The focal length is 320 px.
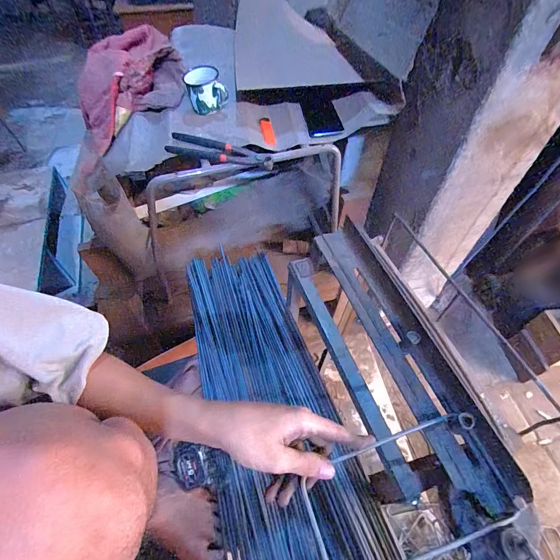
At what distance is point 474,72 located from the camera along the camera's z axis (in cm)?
61.0

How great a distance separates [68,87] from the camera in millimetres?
2131

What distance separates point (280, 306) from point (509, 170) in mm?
616

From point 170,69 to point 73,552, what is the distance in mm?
910

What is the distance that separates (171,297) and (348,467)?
0.66m

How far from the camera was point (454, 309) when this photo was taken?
131.3 cm

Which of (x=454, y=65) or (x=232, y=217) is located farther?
(x=232, y=217)

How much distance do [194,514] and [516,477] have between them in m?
0.43

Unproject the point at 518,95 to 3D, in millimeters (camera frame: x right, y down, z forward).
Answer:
(433, -334, 600)

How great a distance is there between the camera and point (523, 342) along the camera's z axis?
111.5 centimetres

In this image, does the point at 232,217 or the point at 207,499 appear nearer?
the point at 207,499

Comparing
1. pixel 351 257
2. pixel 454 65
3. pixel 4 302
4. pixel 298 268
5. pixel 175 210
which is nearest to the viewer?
pixel 4 302

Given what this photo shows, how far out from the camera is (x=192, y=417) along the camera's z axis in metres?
0.30

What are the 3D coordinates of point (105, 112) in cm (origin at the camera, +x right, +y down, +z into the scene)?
(-44.8, -42.8, 81.6)

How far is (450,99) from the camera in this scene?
27.14 inches

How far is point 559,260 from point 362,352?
743mm

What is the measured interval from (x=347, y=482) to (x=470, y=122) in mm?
680

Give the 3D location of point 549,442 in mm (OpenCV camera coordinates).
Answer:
(883, 533, 1069)

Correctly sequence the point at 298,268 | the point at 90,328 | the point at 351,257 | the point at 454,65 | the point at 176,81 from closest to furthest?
the point at 90,328 < the point at 351,257 < the point at 298,268 < the point at 454,65 < the point at 176,81

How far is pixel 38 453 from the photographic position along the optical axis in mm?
154

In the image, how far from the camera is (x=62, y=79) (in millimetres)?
2111

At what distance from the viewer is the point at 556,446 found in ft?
3.47

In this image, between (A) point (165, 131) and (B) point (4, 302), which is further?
(A) point (165, 131)
